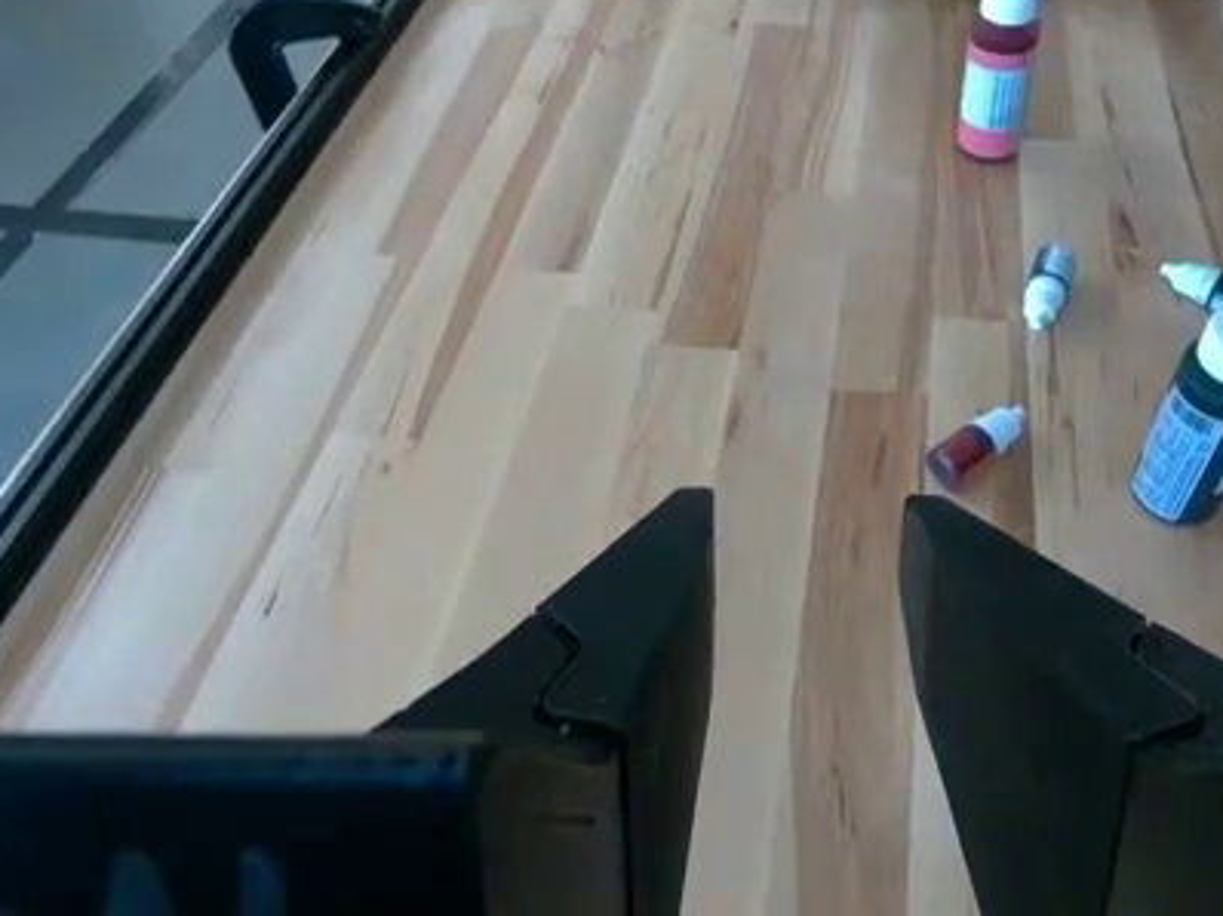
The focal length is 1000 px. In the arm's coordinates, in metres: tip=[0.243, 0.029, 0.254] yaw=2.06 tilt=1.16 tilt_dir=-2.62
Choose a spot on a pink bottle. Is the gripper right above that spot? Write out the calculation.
Pink bottle: pixel (1006, 38)
Where the gripper would land: below the picture
Offset right in the picture ~ 0.113 m
Offset up in the picture ~ 0.402 m
Picture right, in the arm's axes = (cos(yaw), sin(yaw)) = (cos(2.06), sin(2.06)) = (-0.470, 0.883)
Picture up, in the arm's axes = (-sin(yaw), cos(yaw)) = (-0.883, -0.470)
Move = offset right * picture right + offset up * picture up = 0.113 * (-0.470, 0.883) + 0.402 * (-0.883, -0.470) = (-0.408, -0.089) m
Goal = tip + move = (0.243, 0.029) + (-0.408, -0.089) = (-0.165, -0.060) m
Distance to move = sqrt((-0.408)**2 + (-0.089)**2) = 0.418 m
Lined up (within 0.02 m)? 0.418 >= 0.02, so no
